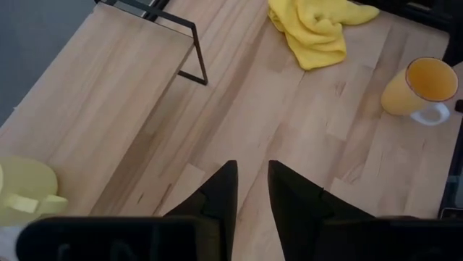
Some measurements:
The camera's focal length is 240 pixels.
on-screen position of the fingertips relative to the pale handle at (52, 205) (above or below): Above.
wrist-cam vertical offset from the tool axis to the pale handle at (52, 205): 126 mm down.
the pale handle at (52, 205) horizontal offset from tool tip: 233 mm left.
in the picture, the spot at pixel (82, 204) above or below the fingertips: Below.
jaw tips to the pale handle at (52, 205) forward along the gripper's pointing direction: 140 mm.
